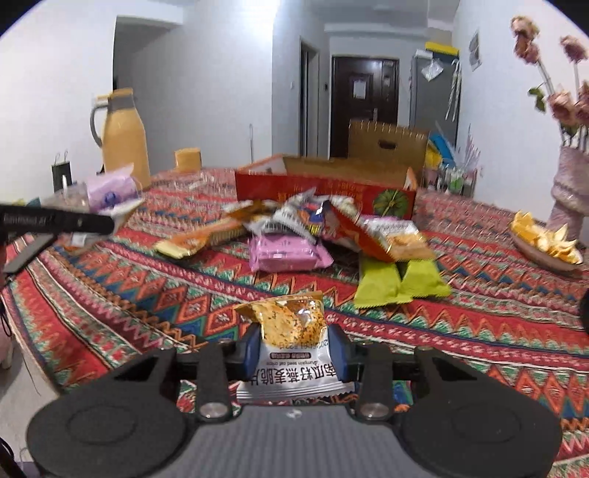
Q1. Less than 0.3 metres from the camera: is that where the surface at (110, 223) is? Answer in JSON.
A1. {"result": true}

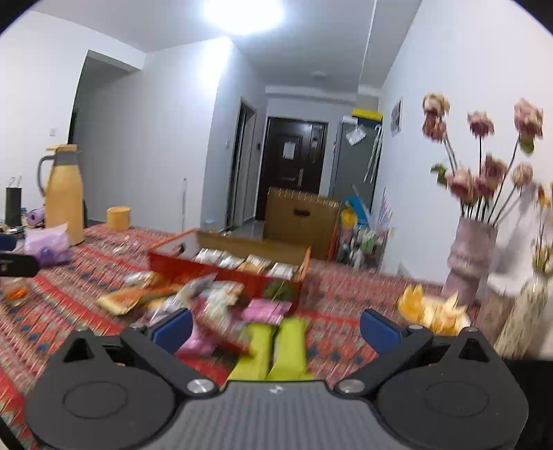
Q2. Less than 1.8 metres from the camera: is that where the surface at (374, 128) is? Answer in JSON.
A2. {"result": false}

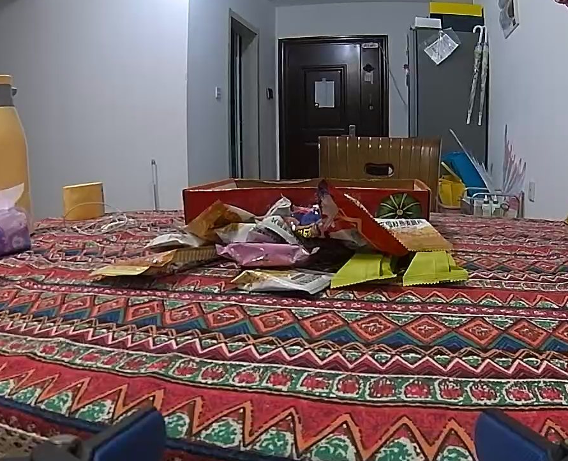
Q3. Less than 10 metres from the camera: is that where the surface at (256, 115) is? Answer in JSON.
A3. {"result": true}

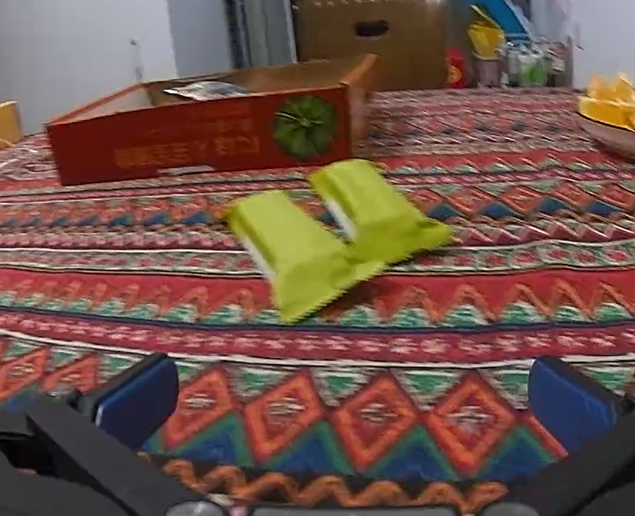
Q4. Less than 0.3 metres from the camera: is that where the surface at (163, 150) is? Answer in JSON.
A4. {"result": false}

